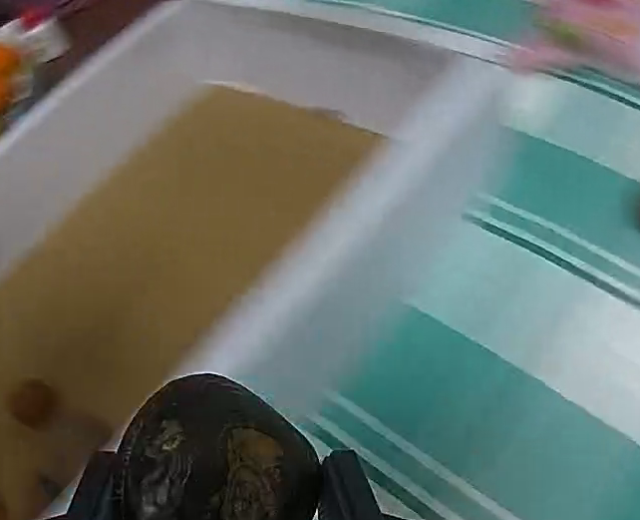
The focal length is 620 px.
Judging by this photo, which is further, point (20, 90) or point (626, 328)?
point (20, 90)

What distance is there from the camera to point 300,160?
473mm

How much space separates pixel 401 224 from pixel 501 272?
0.086 m

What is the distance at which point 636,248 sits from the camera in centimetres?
36.2

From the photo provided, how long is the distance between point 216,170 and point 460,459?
0.980ft

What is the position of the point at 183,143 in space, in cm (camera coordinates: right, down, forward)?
(-11.7, -10.3, 52.3)

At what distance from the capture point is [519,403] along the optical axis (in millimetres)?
321

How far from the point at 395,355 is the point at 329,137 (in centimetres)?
20.0

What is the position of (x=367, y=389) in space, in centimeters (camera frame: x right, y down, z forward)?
(2.8, 7.4, 34.8)

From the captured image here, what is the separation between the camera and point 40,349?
0.416 m

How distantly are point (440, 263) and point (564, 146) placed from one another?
0.143 m

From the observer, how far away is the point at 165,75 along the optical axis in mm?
530

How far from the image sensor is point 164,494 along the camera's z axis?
3.97 inches

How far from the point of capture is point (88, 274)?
45.3 cm

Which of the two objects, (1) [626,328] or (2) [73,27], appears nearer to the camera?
(1) [626,328]

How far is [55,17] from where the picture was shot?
1.000 meters

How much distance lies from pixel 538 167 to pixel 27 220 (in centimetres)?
41.0

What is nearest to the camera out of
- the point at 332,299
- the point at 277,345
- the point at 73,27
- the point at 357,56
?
the point at 277,345

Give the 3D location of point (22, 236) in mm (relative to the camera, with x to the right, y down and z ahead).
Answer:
(-251, -24, 479)

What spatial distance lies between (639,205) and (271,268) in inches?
10.24

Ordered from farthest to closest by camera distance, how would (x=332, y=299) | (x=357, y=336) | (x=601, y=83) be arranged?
(x=601, y=83)
(x=357, y=336)
(x=332, y=299)

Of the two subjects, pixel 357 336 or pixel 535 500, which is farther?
pixel 357 336

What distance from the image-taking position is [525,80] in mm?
482
